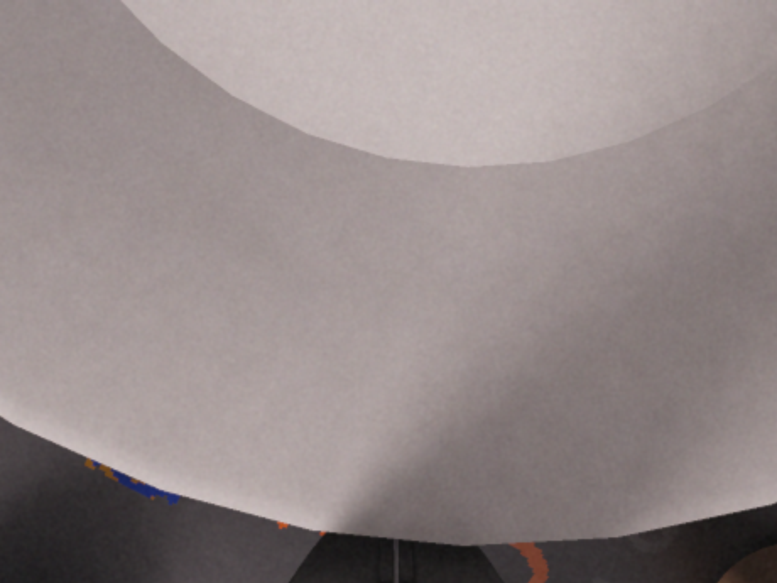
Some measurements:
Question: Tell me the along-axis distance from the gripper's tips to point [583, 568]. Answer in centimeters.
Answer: That'd be 0.6 centimeters.

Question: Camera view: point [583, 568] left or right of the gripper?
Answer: From what I can see, right.

